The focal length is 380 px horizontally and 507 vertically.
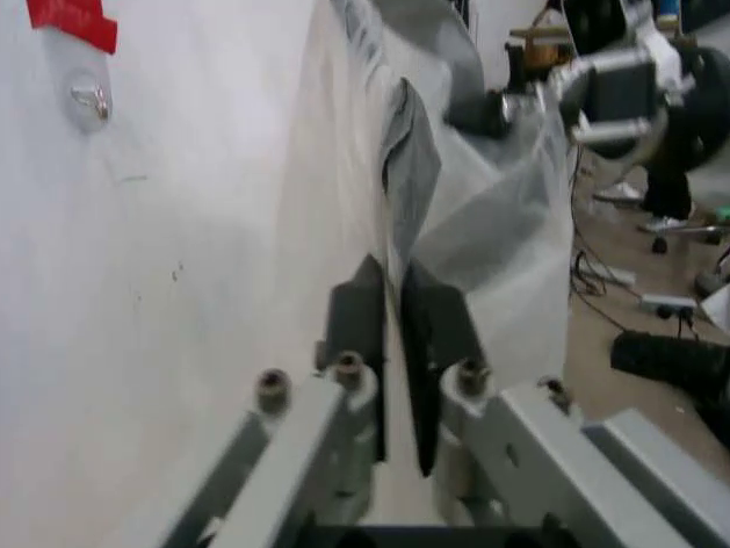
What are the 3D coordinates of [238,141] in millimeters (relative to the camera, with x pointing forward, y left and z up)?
(422, 144, 112)

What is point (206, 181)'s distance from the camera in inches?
15.82

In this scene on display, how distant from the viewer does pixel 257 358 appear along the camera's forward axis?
1.616ft

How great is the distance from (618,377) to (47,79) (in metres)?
1.40

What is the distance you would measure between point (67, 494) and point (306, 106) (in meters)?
0.40

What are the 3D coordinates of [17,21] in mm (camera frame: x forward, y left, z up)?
(274, 256, 140)

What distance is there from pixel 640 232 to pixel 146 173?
8.637ft

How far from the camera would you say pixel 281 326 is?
51.6 centimetres

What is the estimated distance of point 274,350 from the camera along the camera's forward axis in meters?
0.51

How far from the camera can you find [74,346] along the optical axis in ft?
1.10

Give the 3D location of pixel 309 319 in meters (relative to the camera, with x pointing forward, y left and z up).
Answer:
(0.549, 0.083, -0.051)

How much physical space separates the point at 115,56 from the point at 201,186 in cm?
11.3

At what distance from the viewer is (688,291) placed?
67.34 inches

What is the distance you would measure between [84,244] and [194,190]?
0.11m

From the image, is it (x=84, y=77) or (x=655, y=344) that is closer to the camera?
(x=84, y=77)

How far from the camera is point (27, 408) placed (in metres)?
0.32

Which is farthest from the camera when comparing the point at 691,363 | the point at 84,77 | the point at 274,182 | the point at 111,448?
the point at 691,363

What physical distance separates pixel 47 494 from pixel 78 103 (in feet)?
0.87

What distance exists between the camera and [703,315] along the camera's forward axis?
1.58m

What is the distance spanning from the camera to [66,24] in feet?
0.96

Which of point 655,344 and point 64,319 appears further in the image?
point 655,344

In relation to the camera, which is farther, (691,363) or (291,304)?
(691,363)

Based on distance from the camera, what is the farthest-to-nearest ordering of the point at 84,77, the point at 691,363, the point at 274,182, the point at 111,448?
the point at 691,363 > the point at 274,182 > the point at 111,448 > the point at 84,77
